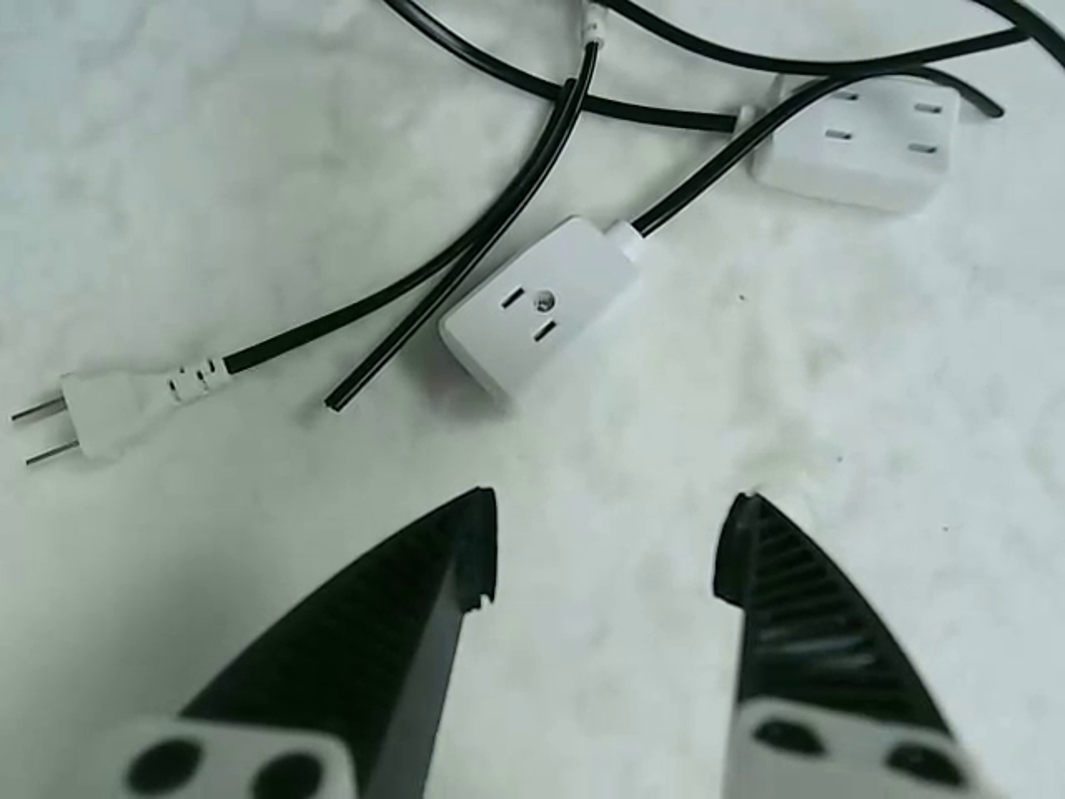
1. In which direction, right or left, would the double outlet seen at <866, 137> travel across the frame if it were taken away from the middle?
Right.
2. Looking through the camera, which side of the loose plug does the double outlet seen at <866, 137> not sit on, left or right?
Left.
3. Would pushing the single outlet seen at <541, 303> away from the loose plug send it rightward in this image?
Yes.
